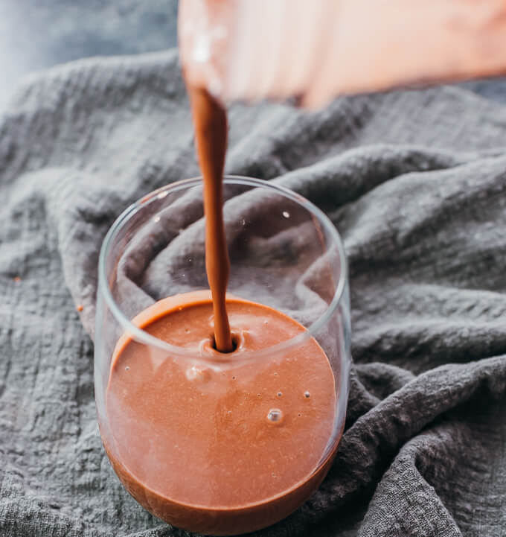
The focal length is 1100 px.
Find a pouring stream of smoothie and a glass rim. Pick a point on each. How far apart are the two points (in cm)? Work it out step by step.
Pouring stream of smoothie: pixel (214, 204), depth ≈ 33.6 cm
Glass rim: pixel (184, 351), depth ≈ 31.2 cm
Gap across the image ≈ 4.4 cm
Depth gap = 33.6 - 31.2 = 2.4 cm
Total distance = sqrt(gap across the image^2 + depth gap^2) = sqrt(4.4^2 + 2.4^2) = 5.0 cm
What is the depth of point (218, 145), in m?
0.322
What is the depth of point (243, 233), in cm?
40.9
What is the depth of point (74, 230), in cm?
44.6
